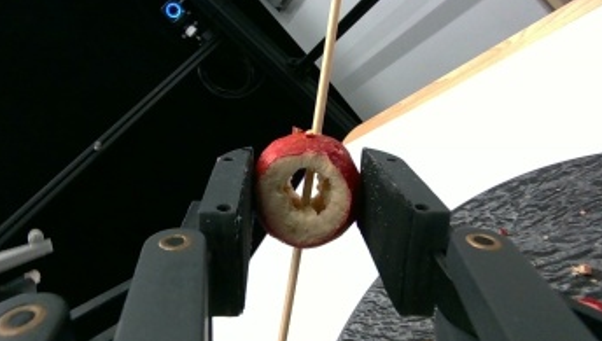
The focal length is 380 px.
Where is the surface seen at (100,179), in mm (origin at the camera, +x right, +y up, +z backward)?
(-614, -27, -1127)

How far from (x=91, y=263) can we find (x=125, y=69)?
25.16 inches

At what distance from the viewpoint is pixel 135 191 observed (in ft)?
3.88

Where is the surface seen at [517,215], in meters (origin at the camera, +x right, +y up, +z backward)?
(0.103, -0.022, -0.189)

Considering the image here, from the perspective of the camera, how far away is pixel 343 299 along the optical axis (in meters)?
0.29

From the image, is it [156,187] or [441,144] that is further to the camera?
[156,187]

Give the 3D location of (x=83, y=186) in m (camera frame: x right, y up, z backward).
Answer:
(-0.651, -0.047, -1.097)

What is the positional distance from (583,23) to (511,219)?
0.21m

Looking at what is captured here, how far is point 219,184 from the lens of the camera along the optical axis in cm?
8.4

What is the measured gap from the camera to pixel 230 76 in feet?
4.78

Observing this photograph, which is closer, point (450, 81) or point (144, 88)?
point (450, 81)

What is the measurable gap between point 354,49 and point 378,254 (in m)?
1.62

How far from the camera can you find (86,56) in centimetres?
118.6

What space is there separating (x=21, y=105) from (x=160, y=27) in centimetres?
54.0

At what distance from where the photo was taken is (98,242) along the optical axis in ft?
3.61

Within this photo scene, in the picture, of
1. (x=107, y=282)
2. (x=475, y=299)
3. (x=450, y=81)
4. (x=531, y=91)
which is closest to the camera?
(x=475, y=299)

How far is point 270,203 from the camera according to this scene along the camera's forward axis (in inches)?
3.92

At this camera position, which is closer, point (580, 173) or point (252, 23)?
point (580, 173)

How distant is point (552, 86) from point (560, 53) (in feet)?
0.14

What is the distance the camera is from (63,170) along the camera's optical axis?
3.428ft

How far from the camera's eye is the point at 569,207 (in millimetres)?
170

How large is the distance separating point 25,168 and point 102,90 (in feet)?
1.09

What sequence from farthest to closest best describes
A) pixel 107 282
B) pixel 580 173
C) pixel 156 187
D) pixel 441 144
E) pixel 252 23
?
pixel 252 23
pixel 156 187
pixel 107 282
pixel 441 144
pixel 580 173
